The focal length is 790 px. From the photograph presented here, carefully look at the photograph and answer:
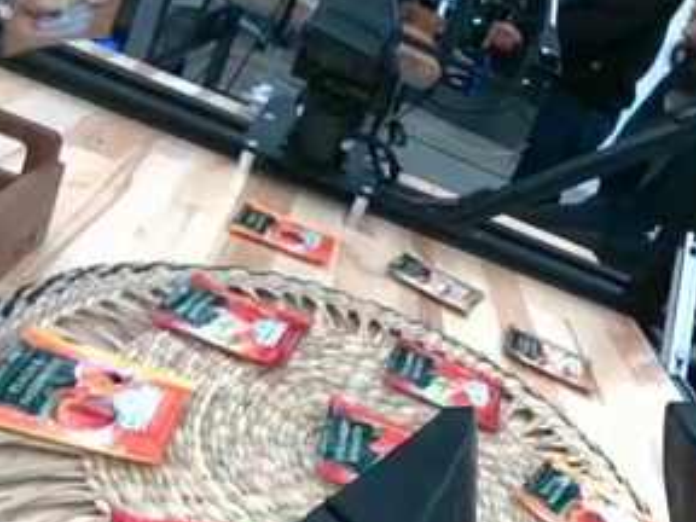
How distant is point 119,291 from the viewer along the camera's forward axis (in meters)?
0.456

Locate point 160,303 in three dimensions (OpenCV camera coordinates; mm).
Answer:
(-100, 24, 457)

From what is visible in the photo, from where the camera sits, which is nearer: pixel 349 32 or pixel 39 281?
pixel 39 281

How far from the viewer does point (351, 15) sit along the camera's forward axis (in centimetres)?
68.4

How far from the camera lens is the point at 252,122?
79.6 centimetres

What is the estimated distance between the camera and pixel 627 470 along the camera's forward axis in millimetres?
496

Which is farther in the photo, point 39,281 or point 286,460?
point 39,281

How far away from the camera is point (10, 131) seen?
45.7 centimetres

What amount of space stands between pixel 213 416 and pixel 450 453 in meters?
0.311

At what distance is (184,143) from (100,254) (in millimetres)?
255

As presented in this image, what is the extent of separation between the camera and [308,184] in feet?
2.453

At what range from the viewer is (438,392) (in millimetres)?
471

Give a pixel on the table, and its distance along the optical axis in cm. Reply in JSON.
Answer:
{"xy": [610, 412], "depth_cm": 56.5}

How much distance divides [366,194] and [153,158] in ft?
0.602

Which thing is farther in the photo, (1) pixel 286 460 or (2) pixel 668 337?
(2) pixel 668 337

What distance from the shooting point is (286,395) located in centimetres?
42.1

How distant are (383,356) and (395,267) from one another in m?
0.166

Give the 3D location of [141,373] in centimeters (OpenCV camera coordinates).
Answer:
(-9.4, 5.3, 38.9)
